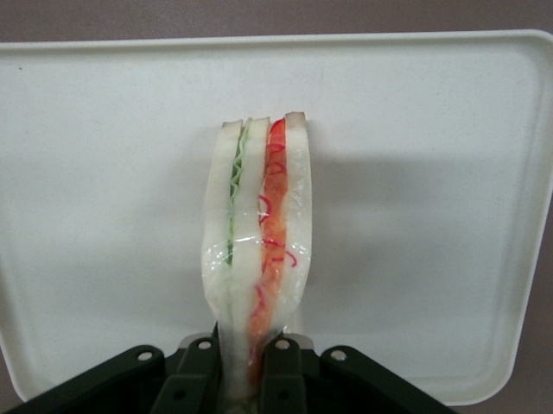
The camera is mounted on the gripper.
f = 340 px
[INFO] the point at <203, 386> depth (centimetres): 8.9
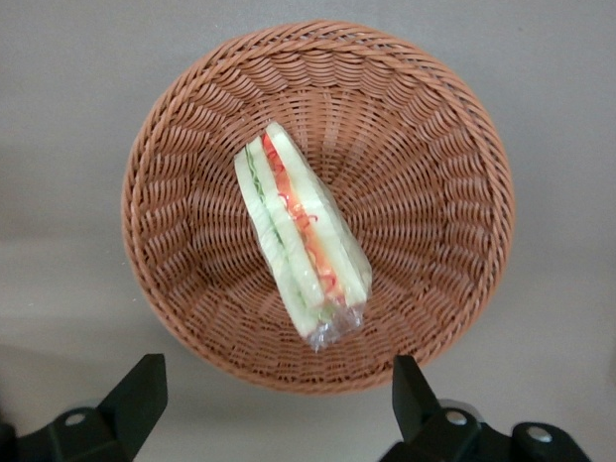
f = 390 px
[INFO] the point at <604, 141> depth (centimetres): 31.6
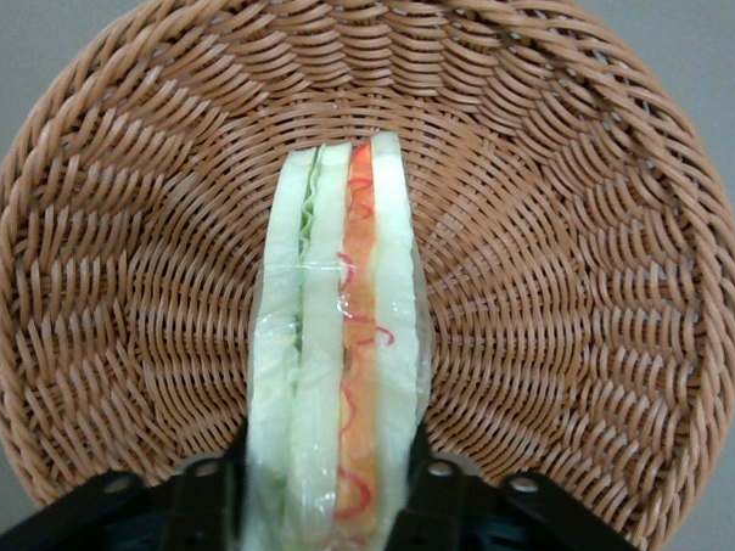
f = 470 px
[INFO] the point at <471, 374> depth (centimetres): 22.5
